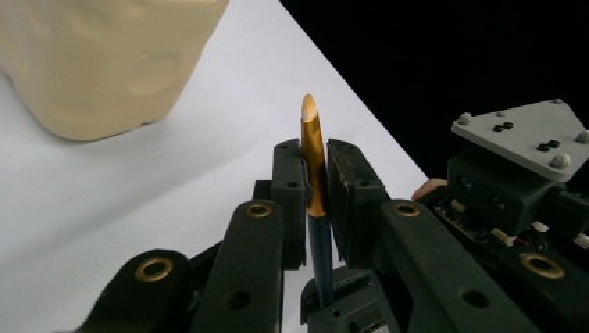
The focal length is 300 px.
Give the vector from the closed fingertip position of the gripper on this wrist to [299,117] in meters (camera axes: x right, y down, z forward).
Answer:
(0.001, -0.052, 0.236)

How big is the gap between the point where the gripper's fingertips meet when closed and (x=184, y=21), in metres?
0.094

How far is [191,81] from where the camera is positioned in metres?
0.269

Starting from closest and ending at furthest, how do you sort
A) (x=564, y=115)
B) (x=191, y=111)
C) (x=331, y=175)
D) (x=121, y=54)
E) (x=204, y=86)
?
(x=331, y=175) < (x=121, y=54) < (x=564, y=115) < (x=191, y=111) < (x=204, y=86)

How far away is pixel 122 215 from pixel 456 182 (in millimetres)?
197

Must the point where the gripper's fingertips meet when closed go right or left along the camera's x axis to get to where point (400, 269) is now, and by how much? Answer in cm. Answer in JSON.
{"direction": "right", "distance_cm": 1.8}

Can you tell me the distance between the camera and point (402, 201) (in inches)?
3.06

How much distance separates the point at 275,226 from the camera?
6.9cm

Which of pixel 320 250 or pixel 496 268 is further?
pixel 320 250

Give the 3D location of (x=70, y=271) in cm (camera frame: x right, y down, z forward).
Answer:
(-11.3, 5.3, 15.1)

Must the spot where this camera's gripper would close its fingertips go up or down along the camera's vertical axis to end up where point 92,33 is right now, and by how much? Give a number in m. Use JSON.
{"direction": "up", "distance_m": 0.050}

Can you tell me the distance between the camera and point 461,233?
0.166m

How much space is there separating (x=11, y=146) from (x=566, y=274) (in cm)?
23.3

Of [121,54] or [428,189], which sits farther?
[428,189]

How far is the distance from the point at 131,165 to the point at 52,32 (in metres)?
0.092

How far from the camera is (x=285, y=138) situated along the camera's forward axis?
31.0 centimetres

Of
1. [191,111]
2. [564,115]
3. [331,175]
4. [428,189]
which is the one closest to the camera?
[331,175]

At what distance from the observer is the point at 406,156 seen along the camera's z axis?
0.462 meters

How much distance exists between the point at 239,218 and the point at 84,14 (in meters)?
0.109

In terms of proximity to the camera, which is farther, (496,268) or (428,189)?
(428,189)

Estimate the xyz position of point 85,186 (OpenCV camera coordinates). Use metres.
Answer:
(-0.122, 0.012, 0.174)

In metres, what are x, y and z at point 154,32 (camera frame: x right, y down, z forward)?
(-0.064, -0.062, 0.138)

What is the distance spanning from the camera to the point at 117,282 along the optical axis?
0.056 meters

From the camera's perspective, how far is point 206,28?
161mm

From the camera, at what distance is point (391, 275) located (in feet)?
0.241

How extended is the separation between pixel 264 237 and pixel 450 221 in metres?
0.147
